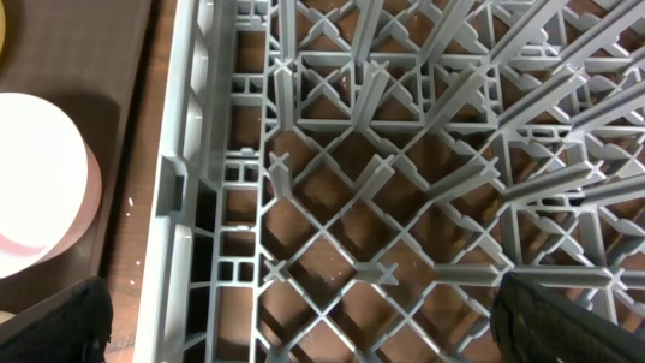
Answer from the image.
The depth of the point at (463, 200) is 29 cm.
The image puts the point at (329, 81) at a depth of 29 cm.
Relative to the camera, the point at (10, 115) sits at a depth of 24 cm.
The distance from the point at (10, 115) to the point at (333, 279) is 24 cm.
The estimated depth of the point at (30, 233) from the camera is 26 cm.
In this image, the depth of the point at (333, 279) is roughly 28 cm.
